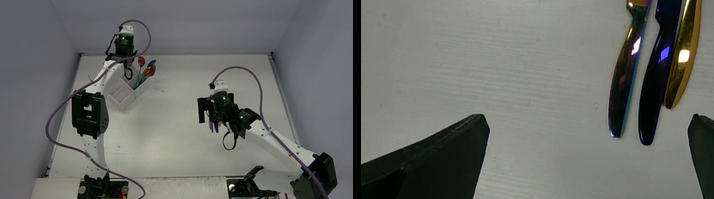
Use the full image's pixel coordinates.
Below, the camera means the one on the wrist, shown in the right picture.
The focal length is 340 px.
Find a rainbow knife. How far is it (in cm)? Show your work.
Position in the image: (644, 16)
Opposite edges: (627, 2), (648, 7)
Size in pixels = √((648 − 627)² + (7 − 2)²) = 22 px
Actual size ≈ 1.7 cm
Depth = focal length × actual size ÷ size in pixels = 340 × 1.7 ÷ 22 = 26.3 cm
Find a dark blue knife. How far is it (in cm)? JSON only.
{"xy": [673, 25], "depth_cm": 26.3}
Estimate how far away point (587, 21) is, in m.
0.27
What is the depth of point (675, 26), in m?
0.26
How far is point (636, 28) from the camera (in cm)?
26.6
